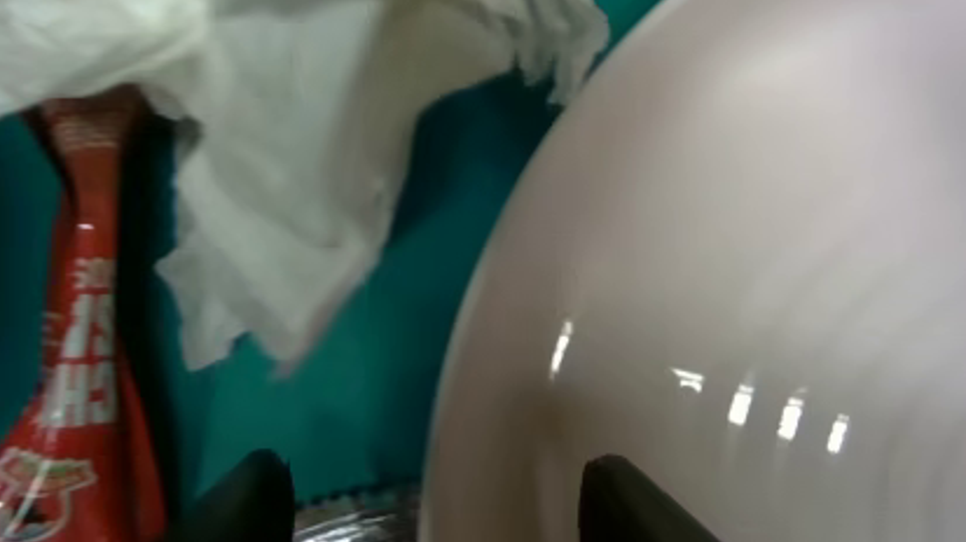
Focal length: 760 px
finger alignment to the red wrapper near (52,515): Left: 5.1cm, down: 0.7cm
